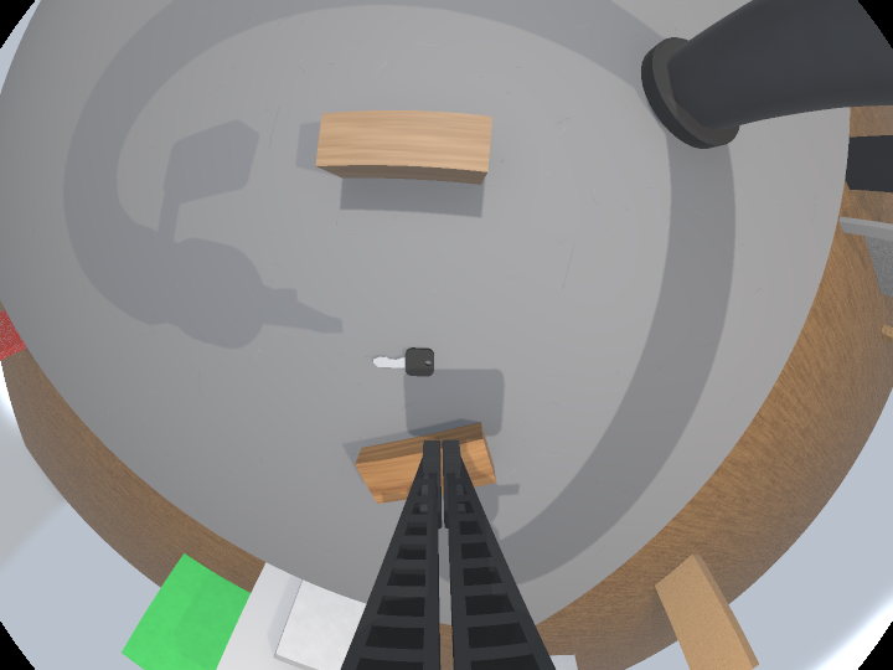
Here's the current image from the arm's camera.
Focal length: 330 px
Is the point at (474, 267) located at the right of the gripper, in this picture? Reply YES or NO. YES
left or right for the key seen at (411, 361) left
Relative to the gripper, is the block seen at (406, 145) on the left? Reply YES or NO. YES
Is the gripper's aim off the block seen at (403, 458) by no more than 3 centimeters? Reply YES or NO. NO
Advance the TCP 20 centimeters along its approach direction: would it remain short of the block seen at (403, 458)? Reply YES or NO. NO
How much left-right adjustment before the fingers are lined up with the point at (593, 104)? I need it in centimeters. Round it. right 10 centimeters
